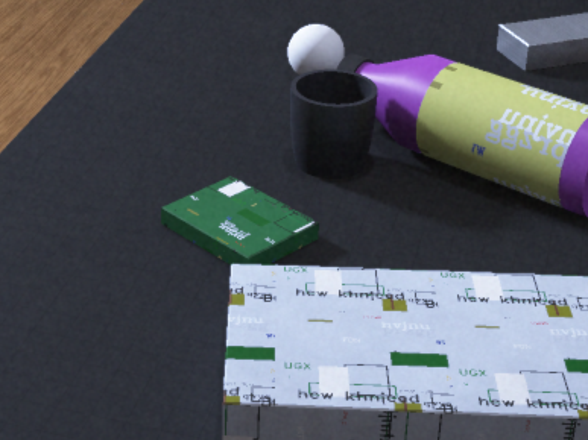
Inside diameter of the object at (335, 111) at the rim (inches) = 1.8
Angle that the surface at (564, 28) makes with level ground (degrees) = 0
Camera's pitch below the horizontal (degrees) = 31
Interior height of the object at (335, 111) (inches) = 1.9
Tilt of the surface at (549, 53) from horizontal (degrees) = 90
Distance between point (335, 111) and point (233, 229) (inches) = 4.1
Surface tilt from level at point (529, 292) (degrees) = 0
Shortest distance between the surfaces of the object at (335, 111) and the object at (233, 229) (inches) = 1.9
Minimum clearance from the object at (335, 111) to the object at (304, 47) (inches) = 3.1
